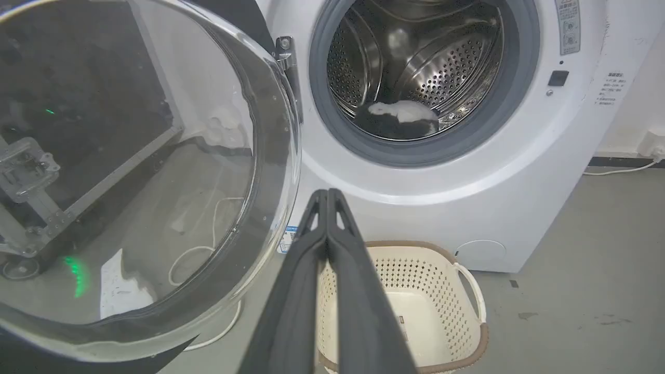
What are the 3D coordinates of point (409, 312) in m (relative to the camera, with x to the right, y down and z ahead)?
(0.178, 0.299, 0.572)

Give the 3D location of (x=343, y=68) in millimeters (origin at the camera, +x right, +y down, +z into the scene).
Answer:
(38, -331, 741)

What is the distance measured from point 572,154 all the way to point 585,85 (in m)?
0.11

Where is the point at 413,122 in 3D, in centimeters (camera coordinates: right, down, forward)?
(19.3, -13.5, 58.9)

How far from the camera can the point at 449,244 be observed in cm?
57.6

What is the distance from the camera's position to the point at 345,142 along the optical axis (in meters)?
0.48

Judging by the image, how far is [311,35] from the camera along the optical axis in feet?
1.26

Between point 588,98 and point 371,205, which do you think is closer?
point 588,98

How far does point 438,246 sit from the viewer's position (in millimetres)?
528

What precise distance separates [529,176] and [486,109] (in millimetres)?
145

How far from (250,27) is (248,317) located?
594 millimetres

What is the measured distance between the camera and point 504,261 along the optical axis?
58.3 cm

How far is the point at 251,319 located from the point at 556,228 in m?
0.89

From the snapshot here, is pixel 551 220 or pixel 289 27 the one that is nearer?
pixel 289 27

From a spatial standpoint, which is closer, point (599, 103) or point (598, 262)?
point (599, 103)

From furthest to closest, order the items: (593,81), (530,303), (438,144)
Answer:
(530,303) > (438,144) > (593,81)

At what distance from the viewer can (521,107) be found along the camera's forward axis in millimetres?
397

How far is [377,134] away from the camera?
0.58m

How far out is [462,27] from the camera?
2.003ft

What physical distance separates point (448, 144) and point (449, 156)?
2.1cm

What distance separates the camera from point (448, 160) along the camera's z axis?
0.47 m

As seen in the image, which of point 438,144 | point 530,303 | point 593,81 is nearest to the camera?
point 593,81

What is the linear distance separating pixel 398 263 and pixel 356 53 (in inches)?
22.84
